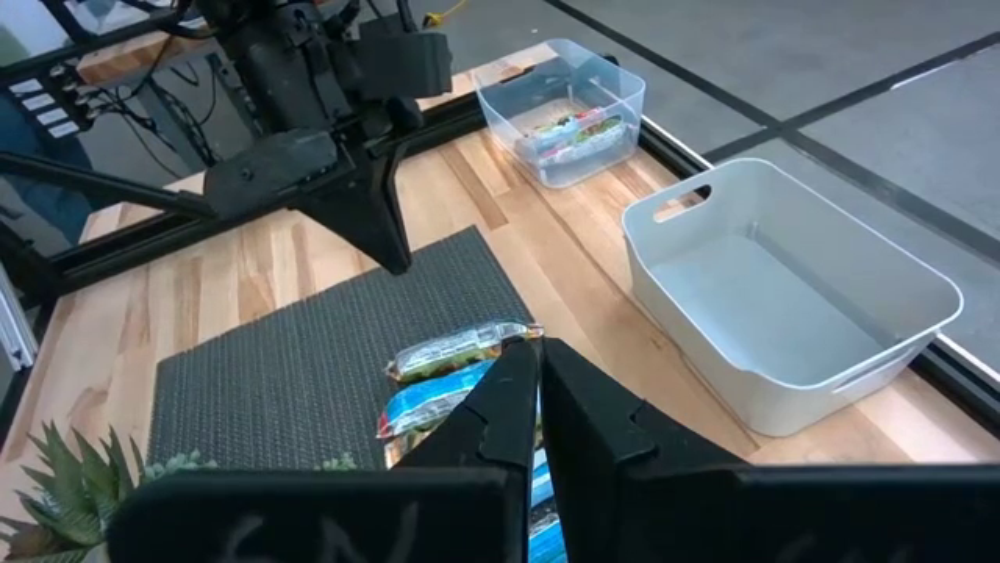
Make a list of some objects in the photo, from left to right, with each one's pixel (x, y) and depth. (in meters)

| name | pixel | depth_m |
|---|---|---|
| green succulent plant | [74, 505] | 0.303 |
| dark gray woven placemat | [302, 385] | 0.461 |
| snack bar package | [397, 448] | 0.378 |
| snack bar package | [421, 405] | 0.391 |
| snack bar package | [438, 357] | 0.423 |
| clear plastic container | [574, 114] | 0.684 |
| gray plastic bin | [794, 310] | 0.407 |

